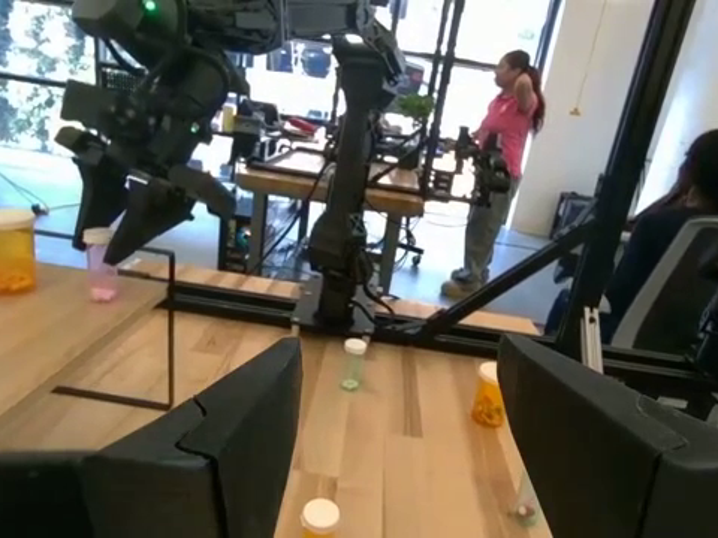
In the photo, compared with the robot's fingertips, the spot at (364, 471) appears lower.
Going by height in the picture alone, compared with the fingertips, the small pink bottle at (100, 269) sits higher.
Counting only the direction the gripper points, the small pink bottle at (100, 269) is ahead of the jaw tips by 30 cm.
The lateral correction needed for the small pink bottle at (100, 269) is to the left.
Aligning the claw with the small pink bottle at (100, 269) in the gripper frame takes 23 cm to the left and 9 cm down.
